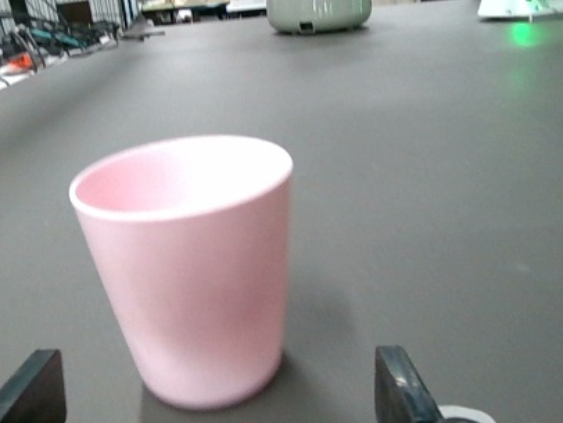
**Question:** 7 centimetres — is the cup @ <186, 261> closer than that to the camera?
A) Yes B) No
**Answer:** B) No

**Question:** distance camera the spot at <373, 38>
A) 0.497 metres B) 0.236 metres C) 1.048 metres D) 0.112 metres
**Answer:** C) 1.048 metres

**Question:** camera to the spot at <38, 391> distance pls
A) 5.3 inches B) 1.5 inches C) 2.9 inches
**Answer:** A) 5.3 inches

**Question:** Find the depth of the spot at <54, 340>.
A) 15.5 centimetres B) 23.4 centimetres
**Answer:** B) 23.4 centimetres

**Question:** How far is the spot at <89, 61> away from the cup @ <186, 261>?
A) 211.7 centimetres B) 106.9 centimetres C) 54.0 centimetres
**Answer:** B) 106.9 centimetres

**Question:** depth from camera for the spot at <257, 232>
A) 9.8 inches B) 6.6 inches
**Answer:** B) 6.6 inches

